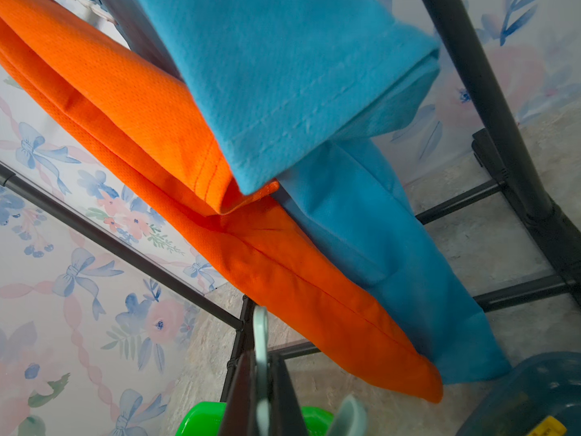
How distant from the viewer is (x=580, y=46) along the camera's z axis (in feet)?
1.431

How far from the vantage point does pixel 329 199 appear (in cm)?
21.1

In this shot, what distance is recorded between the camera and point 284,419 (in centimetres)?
6.4

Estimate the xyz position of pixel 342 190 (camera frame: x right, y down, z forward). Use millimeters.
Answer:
(38, -20, 212)

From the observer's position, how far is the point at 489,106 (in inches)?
10.95

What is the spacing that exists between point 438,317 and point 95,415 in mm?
830

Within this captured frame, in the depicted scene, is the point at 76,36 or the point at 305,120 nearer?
the point at 305,120

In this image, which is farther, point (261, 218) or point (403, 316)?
point (403, 316)

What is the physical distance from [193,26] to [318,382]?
0.504 m

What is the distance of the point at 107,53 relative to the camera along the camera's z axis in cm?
11.4

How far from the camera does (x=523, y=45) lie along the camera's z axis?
442 mm

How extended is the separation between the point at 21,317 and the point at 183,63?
878mm

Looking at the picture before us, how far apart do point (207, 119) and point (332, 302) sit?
0.218 m

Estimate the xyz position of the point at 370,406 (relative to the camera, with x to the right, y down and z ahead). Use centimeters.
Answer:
(11.0, 24.4, 39.4)

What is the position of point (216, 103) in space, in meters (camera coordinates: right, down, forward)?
(-0.022, -0.031, 0.078)

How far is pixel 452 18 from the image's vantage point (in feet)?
0.767

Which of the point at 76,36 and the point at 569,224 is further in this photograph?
the point at 569,224

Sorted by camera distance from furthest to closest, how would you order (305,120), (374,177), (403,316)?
1. (403,316)
2. (374,177)
3. (305,120)

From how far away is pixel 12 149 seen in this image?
0.663 meters

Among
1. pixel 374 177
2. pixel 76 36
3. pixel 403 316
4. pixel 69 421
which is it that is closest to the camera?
pixel 76 36

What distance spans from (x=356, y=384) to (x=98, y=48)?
1.547 feet

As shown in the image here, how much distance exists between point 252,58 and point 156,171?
0.118 m

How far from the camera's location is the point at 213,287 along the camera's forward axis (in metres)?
0.973
